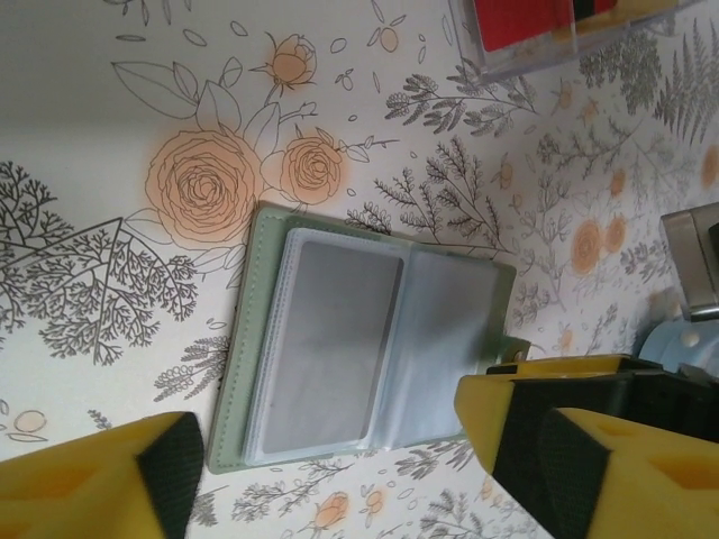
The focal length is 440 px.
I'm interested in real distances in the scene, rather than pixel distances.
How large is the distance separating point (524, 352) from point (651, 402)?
0.12 m

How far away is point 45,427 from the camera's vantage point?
0.14 meters

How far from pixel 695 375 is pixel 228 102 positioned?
0.628 feet

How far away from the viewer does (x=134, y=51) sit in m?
0.13

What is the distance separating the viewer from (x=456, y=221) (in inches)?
8.85

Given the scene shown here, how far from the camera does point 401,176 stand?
19.9 cm

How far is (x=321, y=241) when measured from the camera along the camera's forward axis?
169mm

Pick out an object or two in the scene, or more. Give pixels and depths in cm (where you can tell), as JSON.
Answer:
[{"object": "grey card", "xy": [331, 337], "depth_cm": 18.1}, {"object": "clear case", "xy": [528, 28]}]

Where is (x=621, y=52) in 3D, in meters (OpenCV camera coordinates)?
(0.171, -0.144, 0.286)

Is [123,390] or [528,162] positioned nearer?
[123,390]

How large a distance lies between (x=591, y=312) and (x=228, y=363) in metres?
0.28

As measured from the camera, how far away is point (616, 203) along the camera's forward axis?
1.043 ft

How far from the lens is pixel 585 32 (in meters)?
0.19

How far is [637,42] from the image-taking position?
0.29m

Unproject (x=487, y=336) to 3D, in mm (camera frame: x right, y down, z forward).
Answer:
(69, 37, 244)

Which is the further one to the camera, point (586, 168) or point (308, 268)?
point (586, 168)

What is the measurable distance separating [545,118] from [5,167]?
0.821 ft

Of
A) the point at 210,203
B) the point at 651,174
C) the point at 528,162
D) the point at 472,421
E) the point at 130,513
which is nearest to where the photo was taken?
the point at 130,513
